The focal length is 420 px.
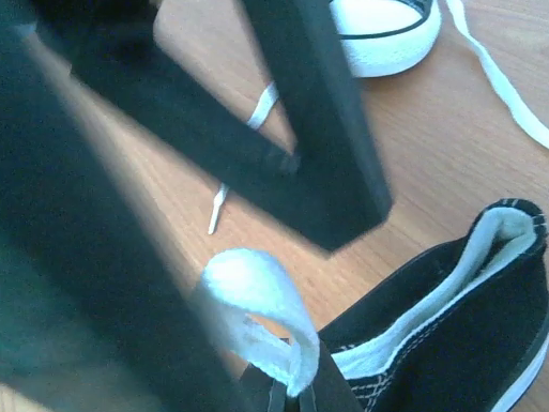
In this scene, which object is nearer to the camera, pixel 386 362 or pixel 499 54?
pixel 386 362

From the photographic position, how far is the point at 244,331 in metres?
0.072

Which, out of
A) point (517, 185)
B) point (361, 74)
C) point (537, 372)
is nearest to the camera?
point (537, 372)

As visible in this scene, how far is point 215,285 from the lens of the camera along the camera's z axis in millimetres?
66

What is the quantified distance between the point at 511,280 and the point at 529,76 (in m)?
0.197

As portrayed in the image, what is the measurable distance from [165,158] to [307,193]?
9.39 inches

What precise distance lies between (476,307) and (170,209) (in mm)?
183

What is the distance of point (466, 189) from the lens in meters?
0.228

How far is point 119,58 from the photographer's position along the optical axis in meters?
0.085

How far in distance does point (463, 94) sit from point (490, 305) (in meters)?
0.181

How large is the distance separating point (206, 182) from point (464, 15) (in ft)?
0.824

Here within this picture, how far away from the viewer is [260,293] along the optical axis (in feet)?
0.212

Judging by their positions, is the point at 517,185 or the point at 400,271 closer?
the point at 400,271

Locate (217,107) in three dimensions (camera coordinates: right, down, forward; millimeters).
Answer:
(-11, -19, 81)

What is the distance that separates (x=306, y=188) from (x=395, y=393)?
95 mm

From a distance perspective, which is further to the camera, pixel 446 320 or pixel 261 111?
pixel 261 111

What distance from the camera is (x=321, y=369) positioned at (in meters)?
0.074

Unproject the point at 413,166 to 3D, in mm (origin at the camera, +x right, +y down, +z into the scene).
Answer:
(82, -23, 246)

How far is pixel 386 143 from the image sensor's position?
0.262 metres

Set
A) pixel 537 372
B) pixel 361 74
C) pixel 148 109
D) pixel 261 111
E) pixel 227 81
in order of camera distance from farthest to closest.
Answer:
pixel 227 81 → pixel 261 111 → pixel 361 74 → pixel 537 372 → pixel 148 109

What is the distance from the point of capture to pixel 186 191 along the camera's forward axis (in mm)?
270

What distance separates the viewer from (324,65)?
6.1 centimetres

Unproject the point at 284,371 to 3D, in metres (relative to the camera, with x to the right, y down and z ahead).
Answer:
(0.002, 0.029, 0.073)
